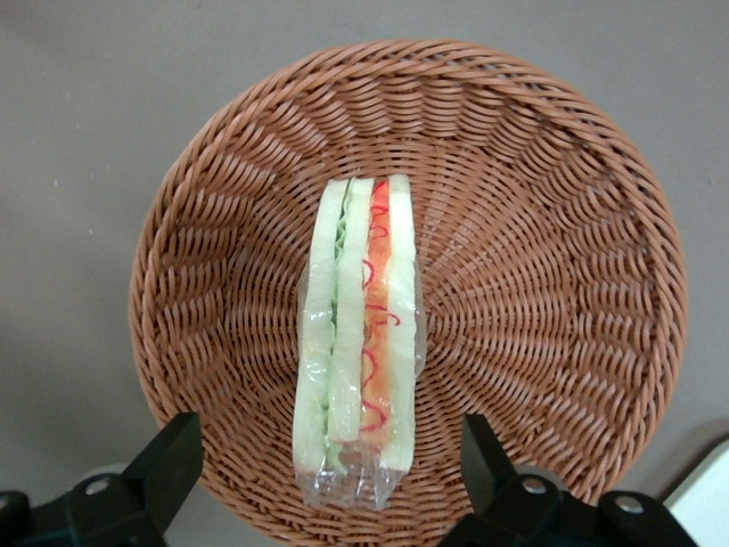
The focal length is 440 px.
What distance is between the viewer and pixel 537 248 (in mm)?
263

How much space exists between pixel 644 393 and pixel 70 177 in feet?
1.17

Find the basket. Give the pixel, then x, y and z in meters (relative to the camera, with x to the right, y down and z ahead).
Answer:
(547, 286), at (0.109, 0.004, 0.268)

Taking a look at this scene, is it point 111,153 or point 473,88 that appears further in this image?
point 111,153

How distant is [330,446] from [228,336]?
139 millimetres

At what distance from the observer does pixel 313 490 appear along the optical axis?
0.550 ft

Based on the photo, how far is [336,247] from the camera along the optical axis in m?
0.21

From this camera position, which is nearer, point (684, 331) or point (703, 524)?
point (684, 331)

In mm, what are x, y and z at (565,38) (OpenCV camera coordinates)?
(113, -138, 252)

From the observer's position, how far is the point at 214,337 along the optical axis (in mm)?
273

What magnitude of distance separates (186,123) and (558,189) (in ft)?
0.72

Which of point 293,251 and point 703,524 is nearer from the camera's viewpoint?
point 293,251

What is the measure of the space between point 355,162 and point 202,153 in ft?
0.28

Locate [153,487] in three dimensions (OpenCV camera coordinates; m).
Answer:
(-0.056, 0.054, 0.115)

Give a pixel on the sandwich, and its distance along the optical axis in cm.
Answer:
(355,343), 18.2 cm

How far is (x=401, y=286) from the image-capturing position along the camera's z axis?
198 millimetres

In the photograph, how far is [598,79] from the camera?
256 millimetres

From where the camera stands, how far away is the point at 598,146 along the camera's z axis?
0.21 metres

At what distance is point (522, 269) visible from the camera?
10.39 inches
